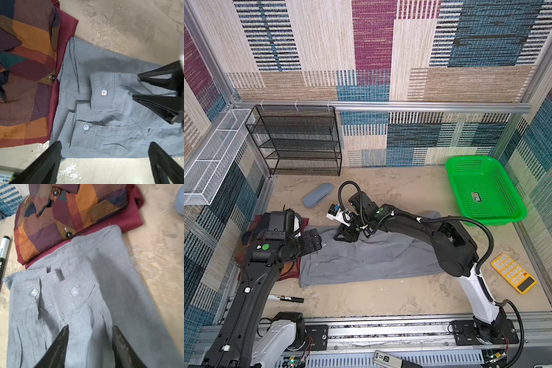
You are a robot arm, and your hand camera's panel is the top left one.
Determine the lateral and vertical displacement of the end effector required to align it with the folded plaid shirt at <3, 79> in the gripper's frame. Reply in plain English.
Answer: 16.0 centimetres left and 2.6 centimetres up to line up with the folded plaid shirt at <3, 79>.
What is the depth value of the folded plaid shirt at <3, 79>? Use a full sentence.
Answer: The camera is 16.4 centimetres from the folded plaid shirt at <3, 79>.
